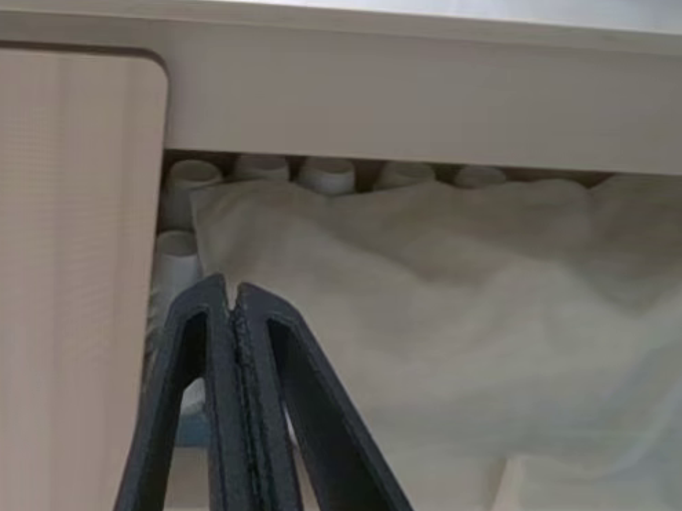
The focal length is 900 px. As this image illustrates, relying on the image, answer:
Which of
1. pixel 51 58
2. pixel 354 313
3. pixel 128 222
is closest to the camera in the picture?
pixel 51 58

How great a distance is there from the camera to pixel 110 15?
56.1 cm

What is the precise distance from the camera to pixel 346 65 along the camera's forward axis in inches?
24.51

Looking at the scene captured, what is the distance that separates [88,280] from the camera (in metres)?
0.657

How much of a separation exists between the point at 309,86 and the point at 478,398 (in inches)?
17.41

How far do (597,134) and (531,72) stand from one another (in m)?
0.078

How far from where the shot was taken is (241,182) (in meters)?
0.982

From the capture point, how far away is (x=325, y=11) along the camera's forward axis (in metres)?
0.596

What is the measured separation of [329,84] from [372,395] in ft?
1.239

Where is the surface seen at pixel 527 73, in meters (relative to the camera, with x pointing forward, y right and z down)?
(0.657, 0.120, -0.120)

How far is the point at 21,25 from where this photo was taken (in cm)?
55.2

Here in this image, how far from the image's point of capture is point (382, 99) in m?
0.645

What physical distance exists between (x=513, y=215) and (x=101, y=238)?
497 mm

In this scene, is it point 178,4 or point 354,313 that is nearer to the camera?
point 178,4

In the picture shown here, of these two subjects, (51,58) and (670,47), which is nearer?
(51,58)

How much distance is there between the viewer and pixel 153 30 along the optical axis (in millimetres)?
577

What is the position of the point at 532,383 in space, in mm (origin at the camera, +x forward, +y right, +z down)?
(953, 188, 130)

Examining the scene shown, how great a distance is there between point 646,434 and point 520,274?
0.220 metres

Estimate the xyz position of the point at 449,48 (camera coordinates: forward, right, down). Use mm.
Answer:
(634, 67, -134)

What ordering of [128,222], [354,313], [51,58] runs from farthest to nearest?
[354,313], [128,222], [51,58]

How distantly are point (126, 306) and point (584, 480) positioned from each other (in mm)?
543

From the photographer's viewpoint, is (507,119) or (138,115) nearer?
(138,115)

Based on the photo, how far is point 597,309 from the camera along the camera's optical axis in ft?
3.103
